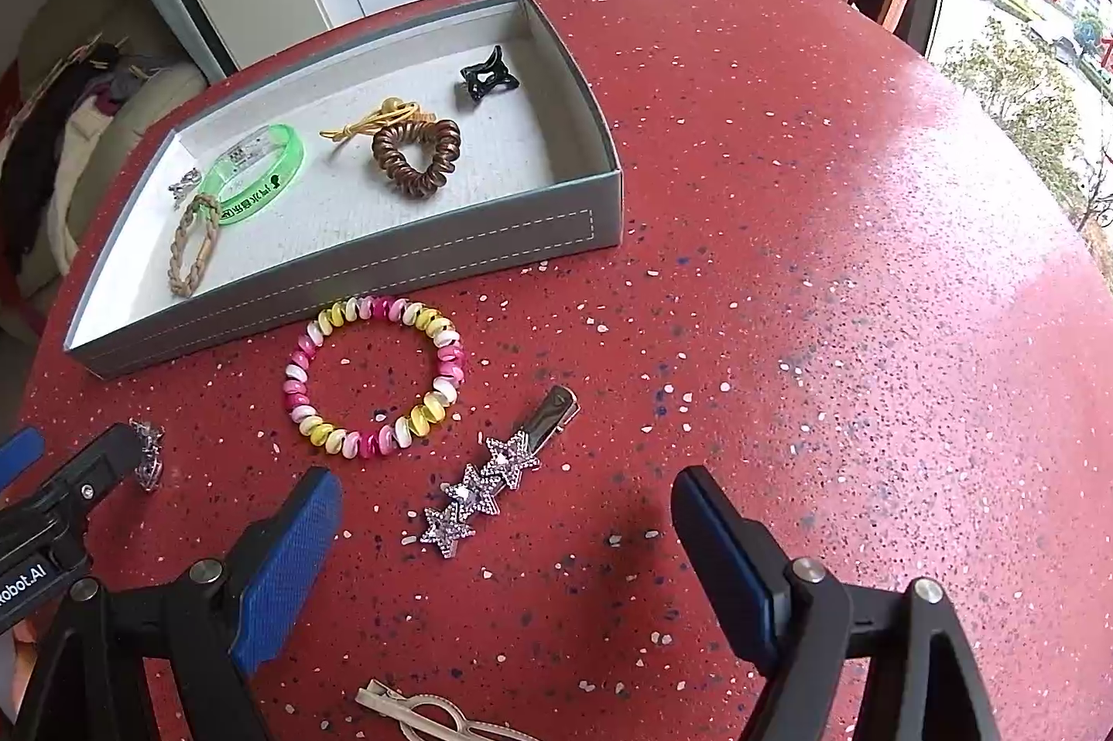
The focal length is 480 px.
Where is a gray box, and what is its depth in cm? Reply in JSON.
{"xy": [570, 203], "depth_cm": 15.0}
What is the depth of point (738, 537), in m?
0.08
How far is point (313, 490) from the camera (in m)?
0.10
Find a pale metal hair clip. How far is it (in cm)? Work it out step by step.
Pixel: (515, 455)
Endpoints: (434, 543), (568, 390)
Apparent size = sqrt((568 - 434)**2 + (543 - 390)**2) = 203 px
Physical size ~ 6.0 cm
Depth = focal length * physical size / apparent size = 480 * 6.0 / 203 = 14.2 cm
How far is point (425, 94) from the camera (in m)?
0.25
